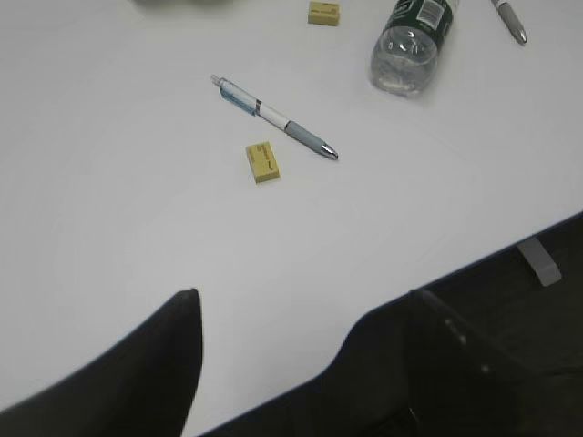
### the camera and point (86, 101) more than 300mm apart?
Yep

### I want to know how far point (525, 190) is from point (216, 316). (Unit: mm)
278

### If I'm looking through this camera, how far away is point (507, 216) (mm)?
375

